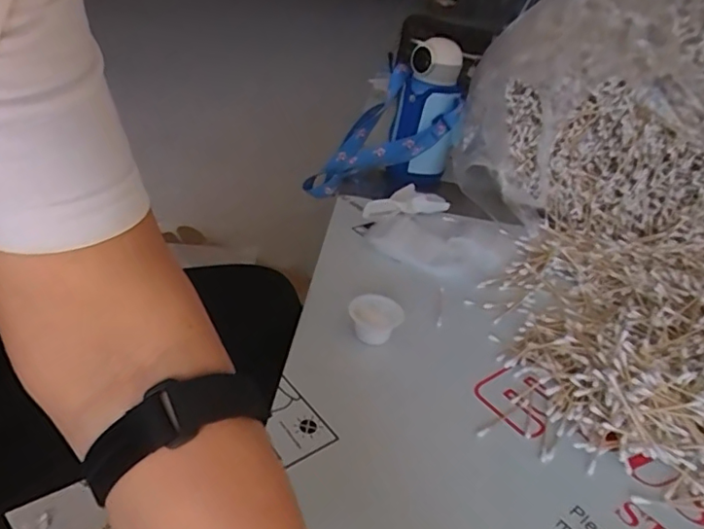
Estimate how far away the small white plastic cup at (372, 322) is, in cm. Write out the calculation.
Opposite edges: (348, 313), (404, 313)
Actual span ≈ 5.6 cm
Span in pixels = 404 - 348 = 56 px
Focal length ≈ 550 px
Depth = focal length * actual span / span in pixels = 550 * 5.6 / 56 = 55.0 cm
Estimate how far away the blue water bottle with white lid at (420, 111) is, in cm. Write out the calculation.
Opposite edges: (444, 37), (407, 182)
Actual span ≈ 22.5 cm
Span in pixels = sqrt((444 - 407)^2 + (182 - 37)^2) = 150 px
Depth = focal length * actual span / span in pixels = 550 * 22.5 / 150 = 82.5 cm
